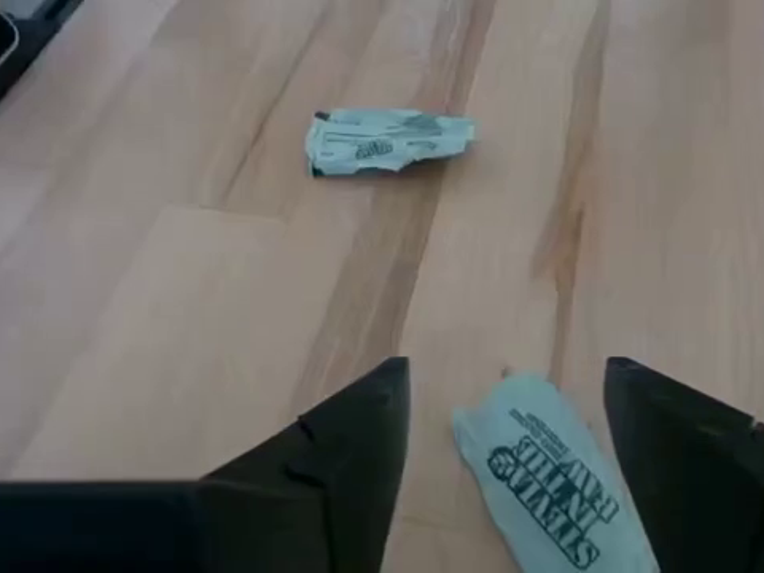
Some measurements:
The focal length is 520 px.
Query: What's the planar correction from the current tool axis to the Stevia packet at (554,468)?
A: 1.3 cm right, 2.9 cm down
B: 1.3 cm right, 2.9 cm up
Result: A
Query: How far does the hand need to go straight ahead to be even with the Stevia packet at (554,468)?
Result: 0.5 cm
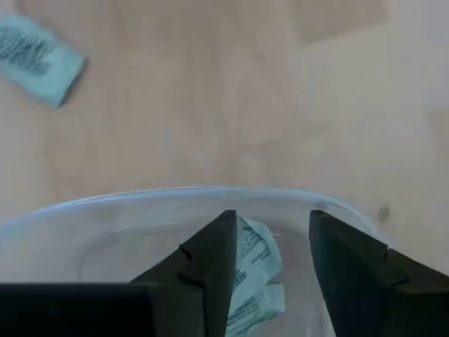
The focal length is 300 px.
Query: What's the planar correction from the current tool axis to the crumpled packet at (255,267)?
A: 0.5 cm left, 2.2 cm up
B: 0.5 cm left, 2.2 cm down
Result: B
